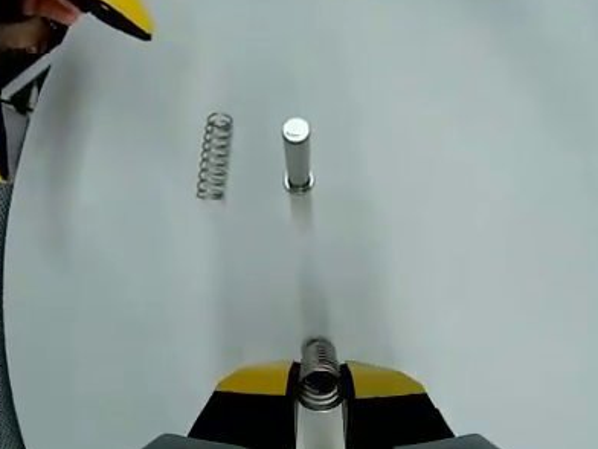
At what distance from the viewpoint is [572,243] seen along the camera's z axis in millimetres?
175

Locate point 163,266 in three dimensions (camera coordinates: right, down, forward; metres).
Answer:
(-0.076, 0.023, 0.171)

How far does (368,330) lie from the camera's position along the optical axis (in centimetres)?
16.0

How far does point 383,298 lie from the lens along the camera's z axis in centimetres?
16.6

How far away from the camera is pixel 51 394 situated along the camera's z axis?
142mm

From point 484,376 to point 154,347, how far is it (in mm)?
187

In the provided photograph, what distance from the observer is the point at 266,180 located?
0.187 metres

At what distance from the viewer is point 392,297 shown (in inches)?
6.52

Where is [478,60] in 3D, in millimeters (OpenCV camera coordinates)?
(154, -144, 225)

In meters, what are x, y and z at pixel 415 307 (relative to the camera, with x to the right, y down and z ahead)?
(0.063, 0.045, 0.164)

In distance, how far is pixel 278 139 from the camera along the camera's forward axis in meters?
0.196

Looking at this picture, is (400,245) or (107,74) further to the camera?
(107,74)

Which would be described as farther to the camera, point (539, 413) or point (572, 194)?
point (572, 194)

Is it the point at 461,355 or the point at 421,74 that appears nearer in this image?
the point at 461,355

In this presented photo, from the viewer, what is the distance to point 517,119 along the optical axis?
207mm

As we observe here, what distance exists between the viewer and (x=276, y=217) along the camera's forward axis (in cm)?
18.0

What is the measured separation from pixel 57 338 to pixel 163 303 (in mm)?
86

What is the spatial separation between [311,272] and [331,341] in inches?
1.49

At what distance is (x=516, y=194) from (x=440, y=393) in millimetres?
140

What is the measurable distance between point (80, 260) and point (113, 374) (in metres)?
0.075

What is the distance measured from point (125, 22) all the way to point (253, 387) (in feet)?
0.545
